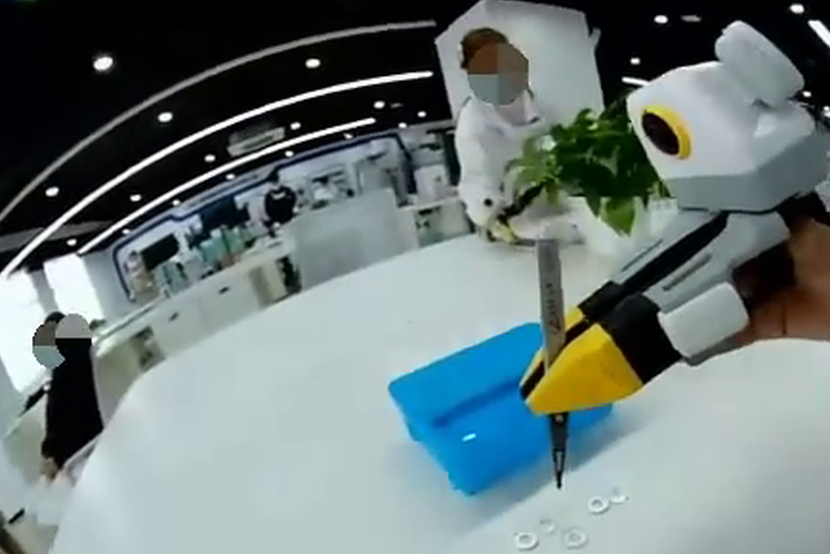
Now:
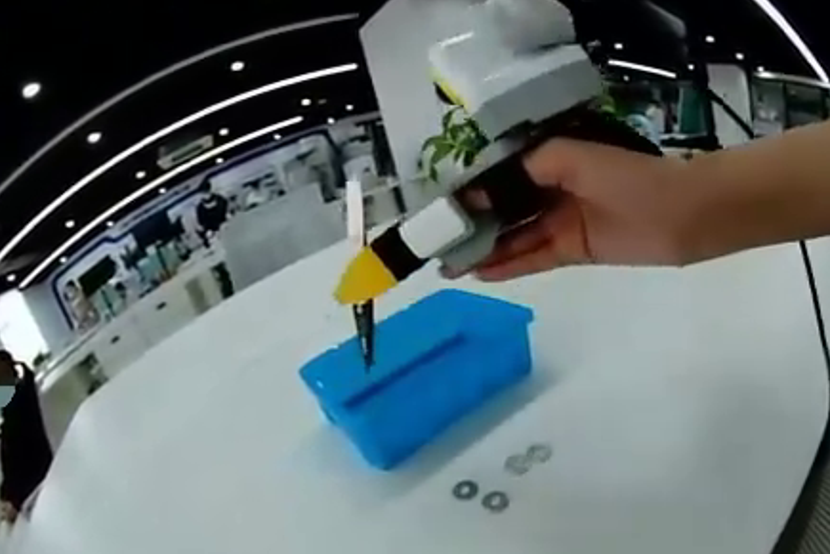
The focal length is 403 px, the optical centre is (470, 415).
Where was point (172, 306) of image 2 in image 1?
[235, 292]
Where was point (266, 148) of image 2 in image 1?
[337, 145]
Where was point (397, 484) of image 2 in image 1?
[476, 509]
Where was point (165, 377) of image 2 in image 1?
[231, 365]
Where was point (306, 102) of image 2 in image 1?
[379, 104]
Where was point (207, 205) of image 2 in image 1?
[275, 196]
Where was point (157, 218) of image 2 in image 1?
[224, 203]
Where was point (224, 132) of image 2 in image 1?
[296, 126]
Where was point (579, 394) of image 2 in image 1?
[654, 442]
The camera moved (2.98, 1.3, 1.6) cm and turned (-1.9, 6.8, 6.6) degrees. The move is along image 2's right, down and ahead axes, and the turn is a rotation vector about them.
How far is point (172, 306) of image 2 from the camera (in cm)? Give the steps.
Same point in image 1: (235, 292)
Lens distortion: too large to triangulate
Depth: about 198.5 cm
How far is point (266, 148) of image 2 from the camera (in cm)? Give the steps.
Same point in image 1: (337, 145)
Lens distortion: too large to triangulate
Depth: about 388.6 cm
